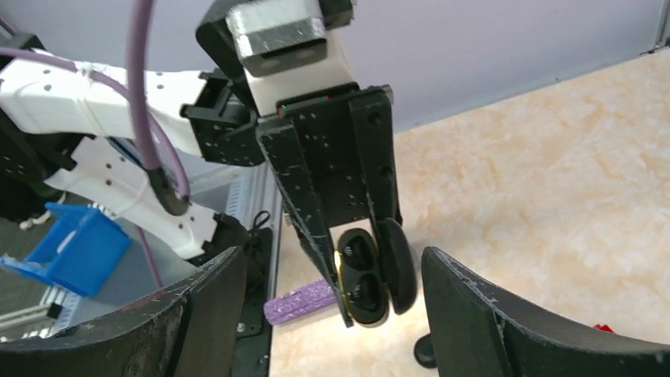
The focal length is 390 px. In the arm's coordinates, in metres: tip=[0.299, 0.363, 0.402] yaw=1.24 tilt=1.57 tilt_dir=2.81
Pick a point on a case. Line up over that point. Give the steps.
Case: at (367, 285)
Where the gripper would land: below the image
Error right in the image ≈ -0.003 m
Error up in the image ≈ 0.018 m
Image right, in the arm's axes = (cos(yaw), sin(yaw)) = (cos(1.24), sin(1.24)) = (0.325, 0.946)
Image up, in the arm's axes = (-sin(yaw), cos(yaw)) = (-0.946, 0.325)
Move = error right · image right + error up · image up = -0.003 · (0.325, 0.946) + 0.018 · (-0.946, 0.325) = (-0.018, 0.003) m
Target = tip + move = (0.299, 0.363) + (-0.018, 0.003) = (0.281, 0.366) m
Length of the move = √((-0.018)² + 0.003²) = 0.018 m
Lined up to begin with (within 0.02 m)? 0.018 < 0.02, so yes
